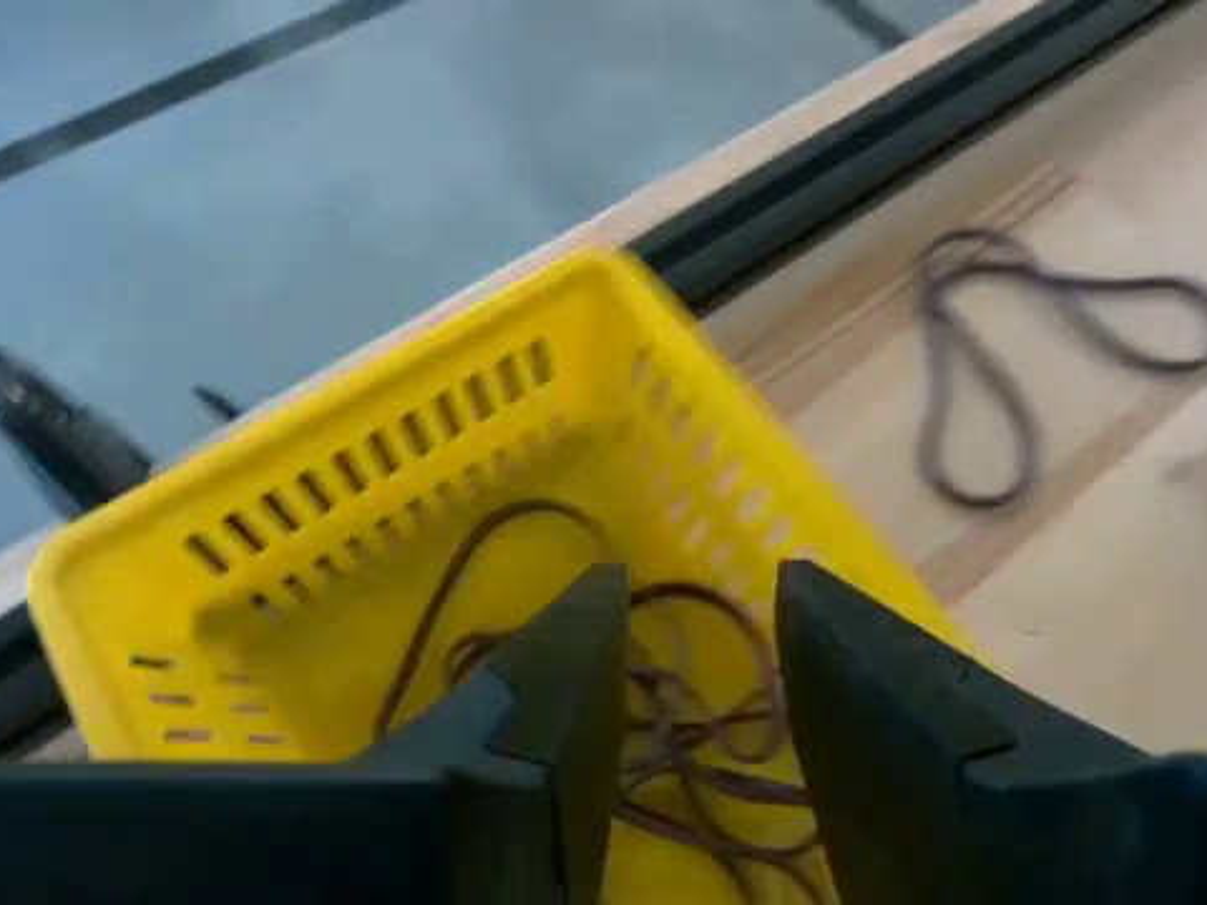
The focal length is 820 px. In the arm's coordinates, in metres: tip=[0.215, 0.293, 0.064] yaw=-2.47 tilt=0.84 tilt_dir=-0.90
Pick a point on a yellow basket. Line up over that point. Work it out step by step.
Yellow basket: pixel (456, 526)
Going straight down, the gripper lands at: (687, 704)
Offset right in the image ≈ -0.051 m
Offset up in the image ≈ 0.038 m
Image right, in the arm's axes = (cos(yaw), sin(yaw)) = (cos(-2.47), sin(-2.47)) = (-0.783, -0.622)
Image up, in the arm's axes = (-sin(yaw), cos(yaw)) = (0.622, -0.783)
Move = offset right * image right + offset up * image up = -0.051 * (-0.783, -0.622) + 0.038 * (0.622, -0.783) = (0.064, 0.002) m
New position = tip + move = (0.215, 0.293) + (0.064, 0.002) = (0.279, 0.295) m
Length of the move = sqrt(0.064^2 + 0.002^2) = 0.064 m
Lined up to begin with (within 0.02 m)? 0.064 >= 0.02, so no
